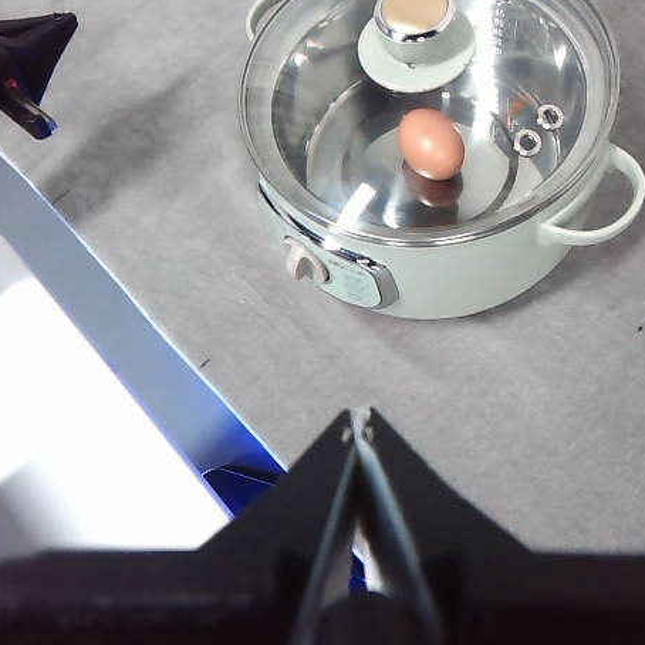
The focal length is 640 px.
Prompt: If you stood beside the camera facing the same way as the lens, which side is the brown egg at 431,144 on, right or left?
Response: right

Prompt: If the goal is to get the brown egg at 431,144 nearer the photo's vertical midline, should I tap its left or right side?
Response: right

